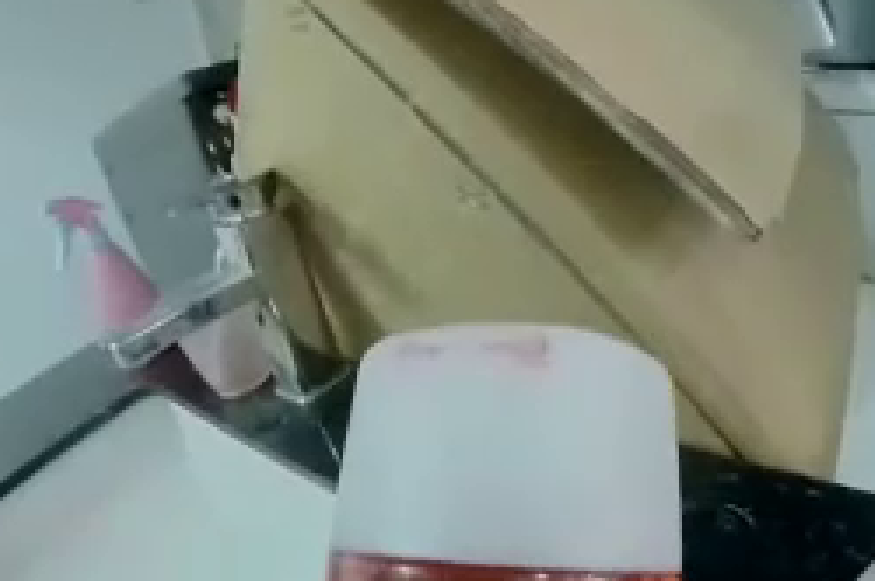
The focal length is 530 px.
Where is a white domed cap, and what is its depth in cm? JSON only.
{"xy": [505, 446], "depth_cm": 7.4}
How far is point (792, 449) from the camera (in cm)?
28.3
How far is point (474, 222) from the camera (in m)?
0.26
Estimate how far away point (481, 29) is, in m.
0.21
